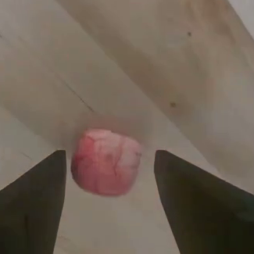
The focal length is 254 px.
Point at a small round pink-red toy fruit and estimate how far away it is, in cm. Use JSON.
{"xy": [106, 165], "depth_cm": 10.2}
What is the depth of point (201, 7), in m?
0.094
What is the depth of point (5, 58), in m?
0.099
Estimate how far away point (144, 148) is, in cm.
11.8
